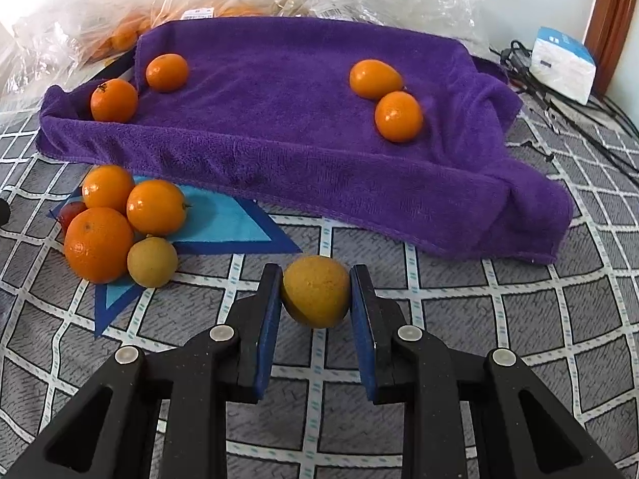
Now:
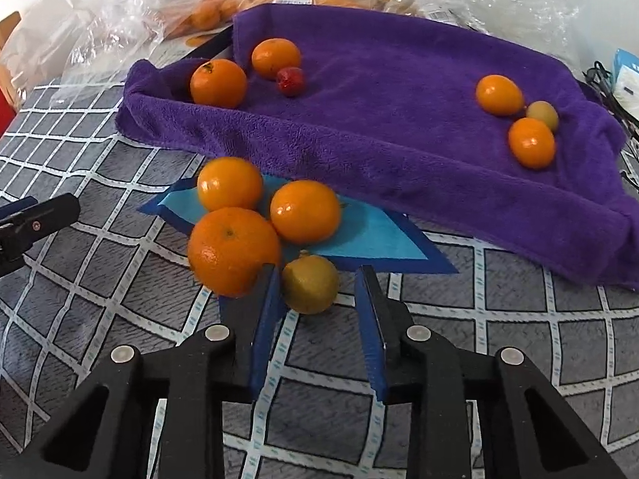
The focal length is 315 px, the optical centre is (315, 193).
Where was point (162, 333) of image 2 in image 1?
[55, 313]
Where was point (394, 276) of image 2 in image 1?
[236, 257]
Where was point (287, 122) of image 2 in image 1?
[146, 128]
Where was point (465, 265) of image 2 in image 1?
[310, 244]
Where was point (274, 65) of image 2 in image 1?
[162, 78]
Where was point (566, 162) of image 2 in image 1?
[445, 136]
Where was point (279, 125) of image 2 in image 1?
[140, 131]
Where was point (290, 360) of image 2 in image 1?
[141, 331]
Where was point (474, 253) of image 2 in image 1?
[321, 232]
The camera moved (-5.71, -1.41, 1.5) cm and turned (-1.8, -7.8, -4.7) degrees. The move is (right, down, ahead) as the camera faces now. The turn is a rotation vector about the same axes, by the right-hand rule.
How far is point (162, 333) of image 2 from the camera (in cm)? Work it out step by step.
Same point in image 1: (55, 313)
Lens distortion: too large to triangulate
Depth ≈ 12.0 cm
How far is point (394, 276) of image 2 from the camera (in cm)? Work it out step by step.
Same point in image 1: (236, 257)
Lens distortion: small
With the camera's turn undone = (236, 257) rotated by (1.8, 7.8, 4.7) degrees = (276, 241)
Parallax in x = 276 - 394 = -118 px
Pixels from centre = 276 - 315 = -39 px
Depth = (focal length · move right - pixels from centre · move ahead) / parallax = (315 · (-5.71) - (-39) · 1.5) / (-118) = (-1798.65 - (-58.5)) / (-118) = -1740.15 / (-118) = 14.7 cm
